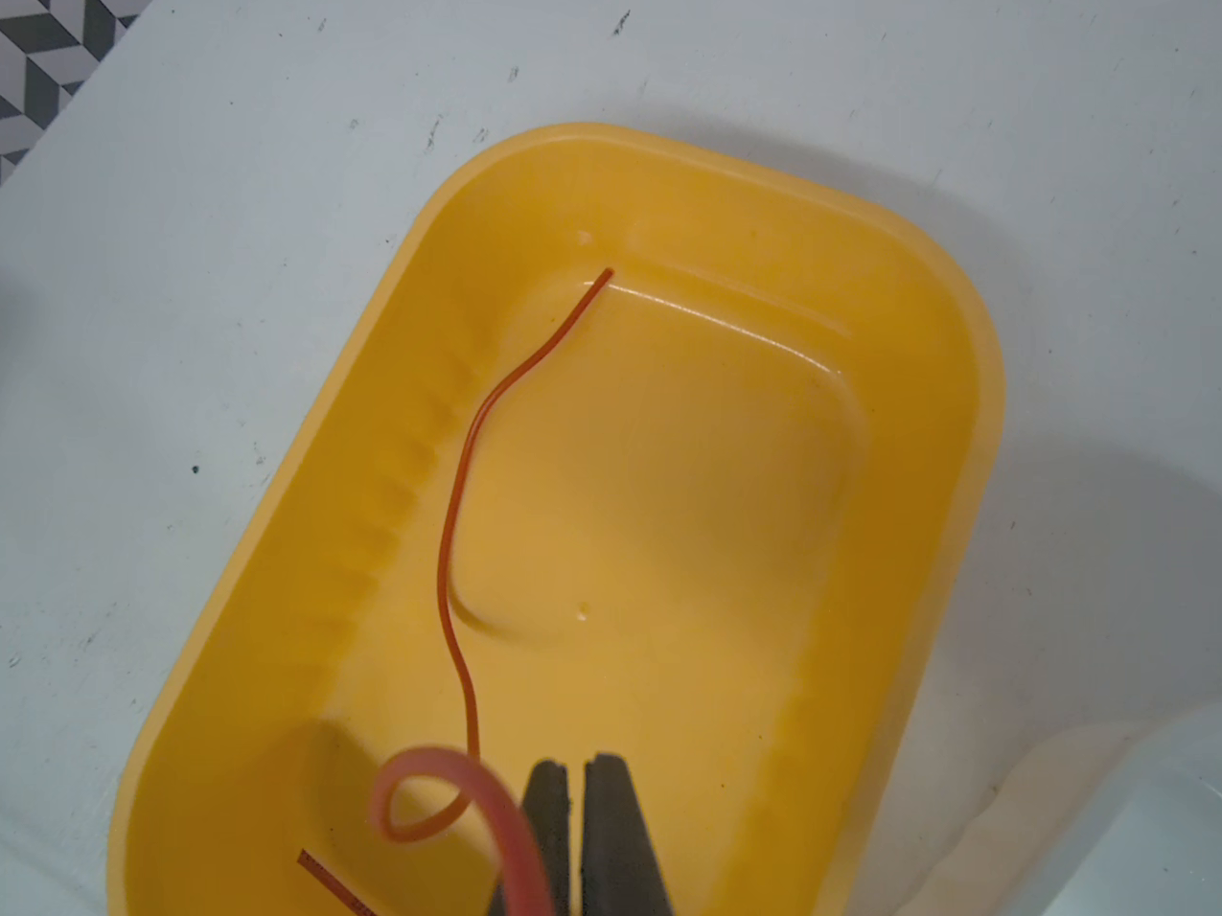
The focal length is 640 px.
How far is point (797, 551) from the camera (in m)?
0.21
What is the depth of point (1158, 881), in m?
0.17
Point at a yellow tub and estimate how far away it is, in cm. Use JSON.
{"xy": [729, 475], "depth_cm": 21.9}
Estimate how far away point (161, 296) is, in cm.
30.1
